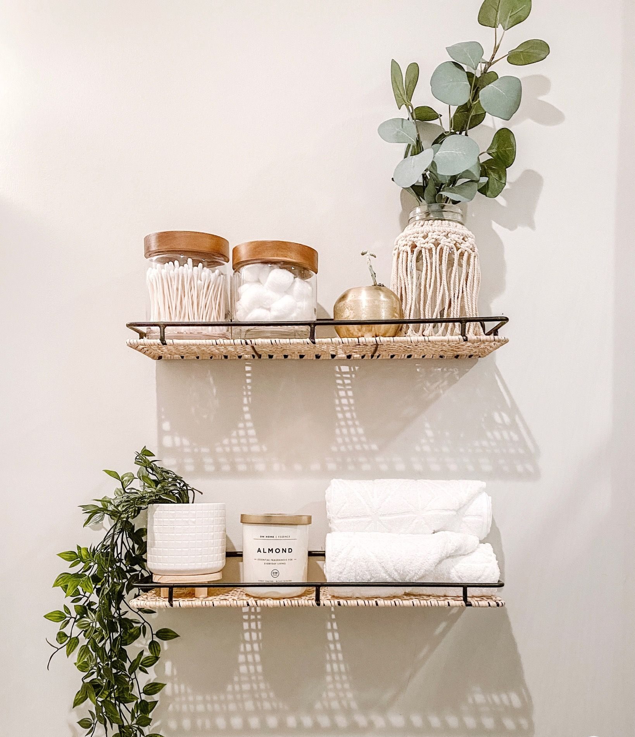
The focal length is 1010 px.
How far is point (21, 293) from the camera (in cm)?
130.2
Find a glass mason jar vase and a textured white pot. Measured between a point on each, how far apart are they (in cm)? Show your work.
Glass mason jar vase: pixel (437, 270), depth ≈ 120.7 cm
Textured white pot: pixel (185, 539), depth ≈ 113.7 cm
Offset across the image ≈ 42.7 cm
Depth offset = 120.7 − 113.7 = 7.0 cm
Straight-line distance = √(offset across the image² + depth offset²) = √(42.7² + 7.0²) = 43.3 cm
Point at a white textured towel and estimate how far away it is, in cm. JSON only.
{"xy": [409, 506], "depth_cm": 116.2}
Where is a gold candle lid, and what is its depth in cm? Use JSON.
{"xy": [275, 519], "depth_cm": 113.0}
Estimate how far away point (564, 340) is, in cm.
128.5
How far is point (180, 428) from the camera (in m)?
1.277
